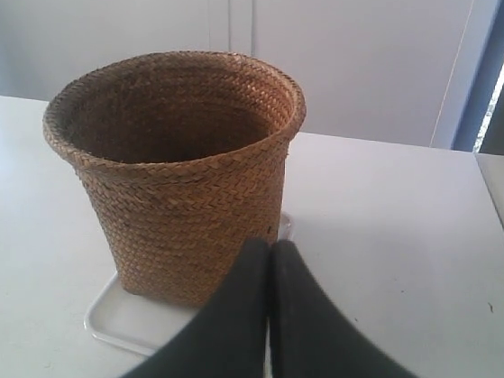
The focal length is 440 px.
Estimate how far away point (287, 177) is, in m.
0.754
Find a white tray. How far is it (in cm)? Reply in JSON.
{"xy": [118, 323], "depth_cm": 51.1}
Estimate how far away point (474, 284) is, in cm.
56.3
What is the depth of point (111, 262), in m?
0.589
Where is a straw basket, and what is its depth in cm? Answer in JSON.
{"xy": [176, 175], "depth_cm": 36.3}
